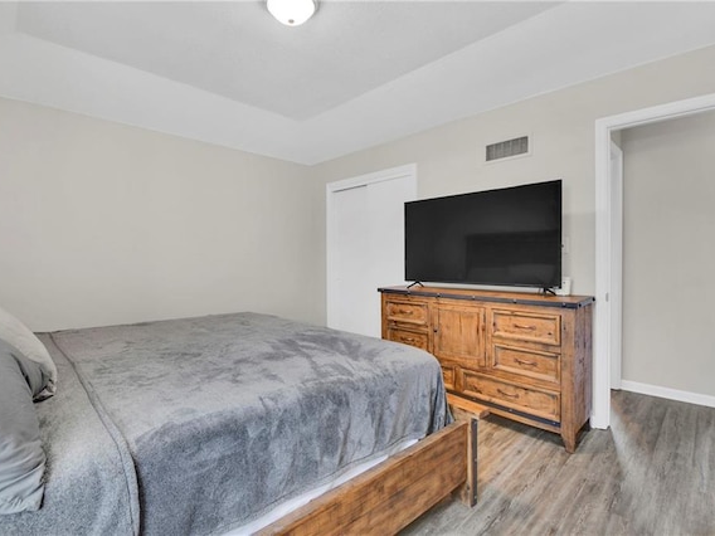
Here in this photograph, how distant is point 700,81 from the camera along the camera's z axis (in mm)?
2322

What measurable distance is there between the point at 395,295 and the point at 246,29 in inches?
89.1

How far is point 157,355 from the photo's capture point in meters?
1.83

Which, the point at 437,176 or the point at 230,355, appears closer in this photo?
the point at 230,355

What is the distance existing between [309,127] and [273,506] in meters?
3.57

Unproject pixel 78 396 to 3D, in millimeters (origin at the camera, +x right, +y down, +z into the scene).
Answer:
(-964, 446, 1230)

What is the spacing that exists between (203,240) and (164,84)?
1.48 metres

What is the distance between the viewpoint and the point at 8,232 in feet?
8.81

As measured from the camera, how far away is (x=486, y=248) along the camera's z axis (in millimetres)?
2958

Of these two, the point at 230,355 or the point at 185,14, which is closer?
the point at 230,355

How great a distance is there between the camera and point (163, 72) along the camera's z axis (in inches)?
109

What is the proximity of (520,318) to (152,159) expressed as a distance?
3.45m

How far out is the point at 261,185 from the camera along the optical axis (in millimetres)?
4275

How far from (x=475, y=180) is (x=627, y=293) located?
178 centimetres

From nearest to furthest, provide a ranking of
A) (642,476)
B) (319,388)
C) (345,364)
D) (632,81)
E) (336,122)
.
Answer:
1. (319,388)
2. (345,364)
3. (642,476)
4. (632,81)
5. (336,122)

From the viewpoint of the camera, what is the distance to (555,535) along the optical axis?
166cm

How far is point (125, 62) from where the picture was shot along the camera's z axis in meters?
2.61

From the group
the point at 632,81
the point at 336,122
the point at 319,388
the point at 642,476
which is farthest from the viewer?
the point at 336,122

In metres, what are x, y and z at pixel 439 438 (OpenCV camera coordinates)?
(0.37, 0.77, 1.67)

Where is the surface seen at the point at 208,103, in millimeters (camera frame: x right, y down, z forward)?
(-1353, -1486, 3268)

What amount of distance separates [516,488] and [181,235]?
135 inches

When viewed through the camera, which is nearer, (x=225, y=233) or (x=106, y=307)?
(x=106, y=307)

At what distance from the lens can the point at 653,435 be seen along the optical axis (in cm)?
258
